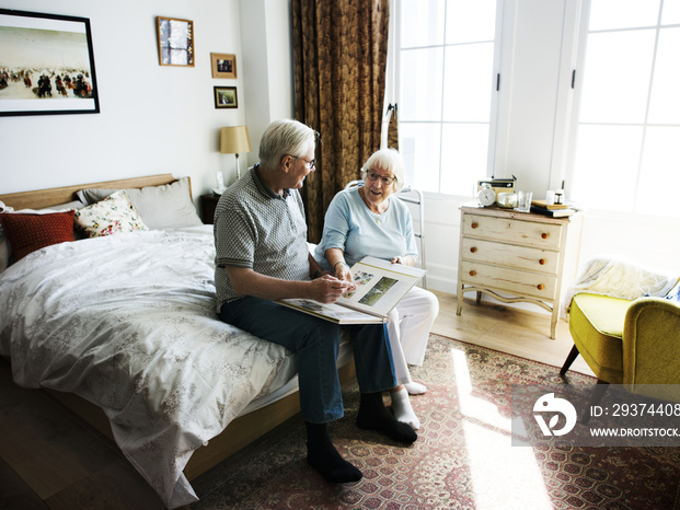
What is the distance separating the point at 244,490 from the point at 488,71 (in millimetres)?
2876

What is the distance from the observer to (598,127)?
3.05 metres

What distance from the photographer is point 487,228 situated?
120 inches

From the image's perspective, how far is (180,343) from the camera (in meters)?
1.77

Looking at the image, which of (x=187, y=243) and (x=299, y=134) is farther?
(x=187, y=243)

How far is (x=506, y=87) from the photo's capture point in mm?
3232

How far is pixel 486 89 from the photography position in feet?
11.1

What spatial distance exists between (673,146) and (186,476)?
117 inches

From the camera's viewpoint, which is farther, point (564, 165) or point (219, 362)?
point (564, 165)

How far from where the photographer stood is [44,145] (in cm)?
300

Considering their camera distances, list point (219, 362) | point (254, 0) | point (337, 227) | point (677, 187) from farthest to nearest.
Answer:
point (254, 0) > point (677, 187) > point (337, 227) > point (219, 362)

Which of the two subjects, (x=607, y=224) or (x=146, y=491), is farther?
(x=607, y=224)

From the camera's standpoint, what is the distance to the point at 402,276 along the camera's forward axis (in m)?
2.13

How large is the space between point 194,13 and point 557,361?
334 cm

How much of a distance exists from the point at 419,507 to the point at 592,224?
217cm

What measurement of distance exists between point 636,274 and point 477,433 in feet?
3.61

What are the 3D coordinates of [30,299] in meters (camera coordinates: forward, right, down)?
(2.24, -1.37, 0.20)

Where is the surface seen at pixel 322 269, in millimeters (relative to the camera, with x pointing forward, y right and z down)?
(2240, -78, 65)

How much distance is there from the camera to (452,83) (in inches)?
138

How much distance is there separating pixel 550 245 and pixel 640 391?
42.2 inches

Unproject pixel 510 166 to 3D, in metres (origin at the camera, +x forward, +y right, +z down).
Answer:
(3.32, 1.12, -0.58)

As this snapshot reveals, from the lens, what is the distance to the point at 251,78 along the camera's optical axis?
4.00 m

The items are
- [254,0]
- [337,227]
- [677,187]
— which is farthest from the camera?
[254,0]
